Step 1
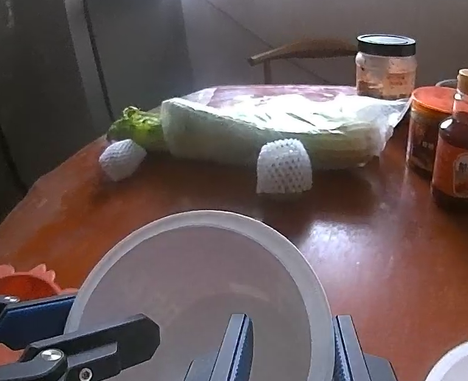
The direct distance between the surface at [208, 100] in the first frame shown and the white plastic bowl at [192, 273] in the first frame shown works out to 25.4 inches.
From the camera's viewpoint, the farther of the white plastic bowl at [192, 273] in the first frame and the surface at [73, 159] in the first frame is the surface at [73, 159] in the first frame.
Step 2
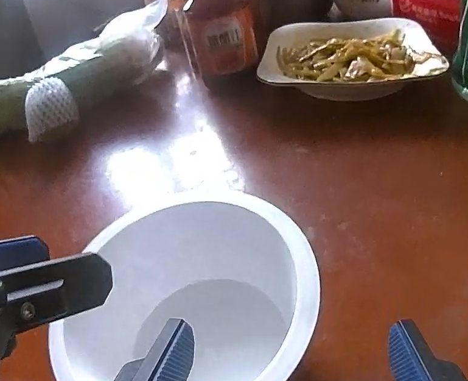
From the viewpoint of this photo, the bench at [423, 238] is 7.2 inches away.
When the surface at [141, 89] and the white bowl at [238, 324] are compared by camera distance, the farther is the surface at [141, 89].
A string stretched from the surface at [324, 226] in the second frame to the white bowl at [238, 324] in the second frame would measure 3.0 inches.
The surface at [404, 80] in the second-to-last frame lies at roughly 20.2 inches from the camera.
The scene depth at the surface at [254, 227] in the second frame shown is 6.1 inches.
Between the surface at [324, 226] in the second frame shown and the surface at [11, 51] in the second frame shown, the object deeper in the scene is the surface at [11, 51] in the second frame shown.
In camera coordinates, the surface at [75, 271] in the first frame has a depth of 14.9 inches.
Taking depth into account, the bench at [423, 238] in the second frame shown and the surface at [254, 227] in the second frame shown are 3.8 inches apart.
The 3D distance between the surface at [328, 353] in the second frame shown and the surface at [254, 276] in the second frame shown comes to 1.9 inches.
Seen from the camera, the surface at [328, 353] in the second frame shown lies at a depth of 5.9 inches.
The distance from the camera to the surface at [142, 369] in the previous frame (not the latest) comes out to 6.0 inches.
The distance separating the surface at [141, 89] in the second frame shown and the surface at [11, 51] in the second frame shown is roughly 41.3 inches.
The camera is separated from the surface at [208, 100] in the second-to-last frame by 30.1 inches.
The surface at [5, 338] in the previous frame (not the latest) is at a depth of 4.8 inches.
